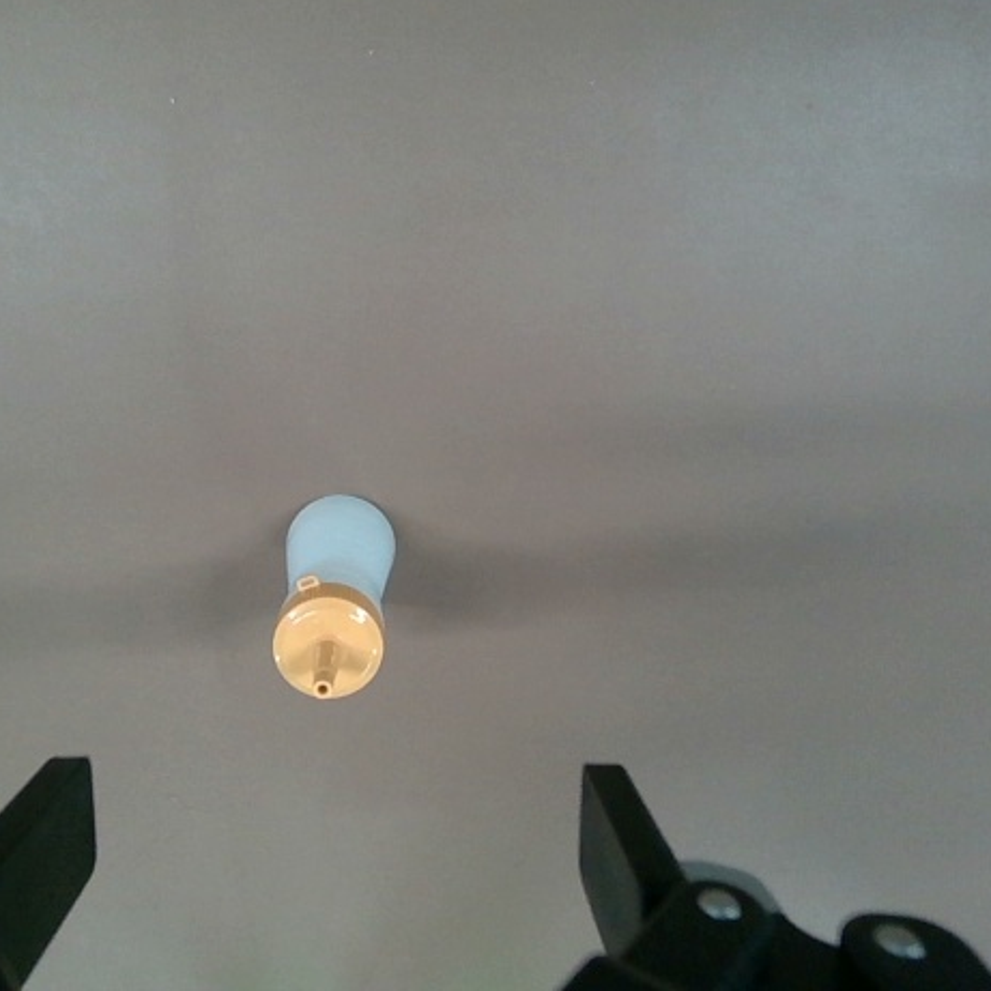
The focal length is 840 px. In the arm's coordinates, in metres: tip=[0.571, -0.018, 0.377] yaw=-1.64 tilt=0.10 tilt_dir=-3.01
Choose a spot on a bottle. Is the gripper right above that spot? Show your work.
Bottle: pixel (336, 592)
Going straight down, the gripper lands at: (364, 448)
Error right in the picture: about -0.013 m
Error up in the picture: about -0.045 m
Picture right, in the arm's axes = (cos(yaw), sin(yaw)) = (cos(-1.64), sin(-1.64)) = (-0.069, -0.998)
Picture up, in the arm's axes = (-sin(yaw), cos(yaw)) = (0.998, -0.069)
Move = error right * picture right + error up * picture up = -0.013 * (-0.069, -0.998) + (-0.045) * (0.998, -0.069) = (-0.044, 0.016) m
New position = tip + move = (0.571, -0.018) + (-0.044, 0.016) = (0.527, -0.002) m
Length of the move = sqrt((-0.044)^2 + 0.016^2) = 0.047 m
Lined up (within 0.02 m)? 0.047 >= 0.02, so no
